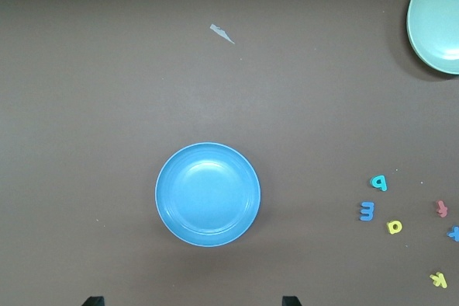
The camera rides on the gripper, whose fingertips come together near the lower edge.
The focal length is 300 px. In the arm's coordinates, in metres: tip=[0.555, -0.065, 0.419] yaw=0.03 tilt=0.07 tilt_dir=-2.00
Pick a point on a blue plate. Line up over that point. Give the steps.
Blue plate: pixel (208, 190)
Where the gripper would land: (214, 189)
Offset right in the image ≈ -0.012 m
Offset up in the image ≈ -0.003 m
Image right, in the arm's axes = (cos(yaw), sin(yaw)) = (cos(0.03), sin(0.03)) = (1.000, 0.030)
Image up, in the arm's axes = (-sin(yaw), cos(yaw)) = (-0.030, 1.000)
Move = offset right × image right + offset up × image up = -0.012 × (1.000, 0.030) + (-0.003) × (-0.030, 1.000) = (-0.012, -0.003) m
Goal = tip + move = (0.555, -0.065) + (-0.012, -0.003) = (0.543, -0.068) m
Distance to move = √((-0.012)² + (-0.003)²) = 0.012 m
Lined up to begin with (within 0.02 m)? 0.012 < 0.02, so yes
